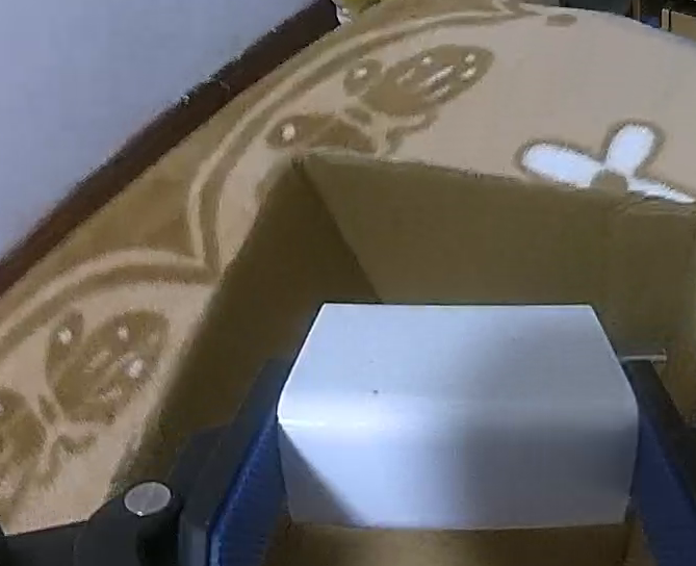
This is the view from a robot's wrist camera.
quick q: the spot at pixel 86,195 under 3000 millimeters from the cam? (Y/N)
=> Y
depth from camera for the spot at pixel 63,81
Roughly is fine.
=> Roughly 1065 millimeters
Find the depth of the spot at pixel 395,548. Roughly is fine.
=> Roughly 248 millimeters
